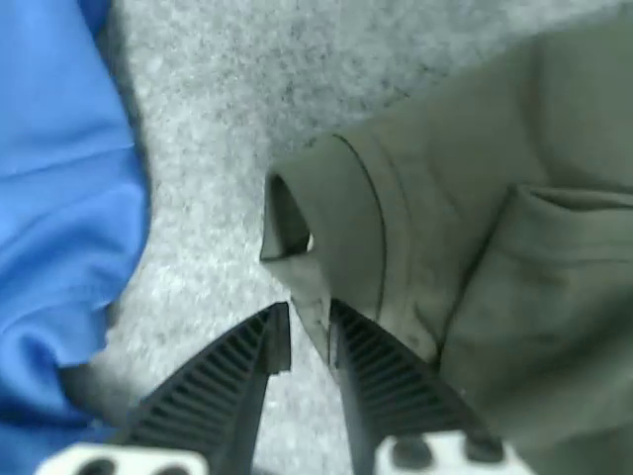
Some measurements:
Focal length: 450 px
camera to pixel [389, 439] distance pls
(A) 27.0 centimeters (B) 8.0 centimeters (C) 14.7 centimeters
B
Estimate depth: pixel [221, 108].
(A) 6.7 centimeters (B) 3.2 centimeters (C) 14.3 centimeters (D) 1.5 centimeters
C
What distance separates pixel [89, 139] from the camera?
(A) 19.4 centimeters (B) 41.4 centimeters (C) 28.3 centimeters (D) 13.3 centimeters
D
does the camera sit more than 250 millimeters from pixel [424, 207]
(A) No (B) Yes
A
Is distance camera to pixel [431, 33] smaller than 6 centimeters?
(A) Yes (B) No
B
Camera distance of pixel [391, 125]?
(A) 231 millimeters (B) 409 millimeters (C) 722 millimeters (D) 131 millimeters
D
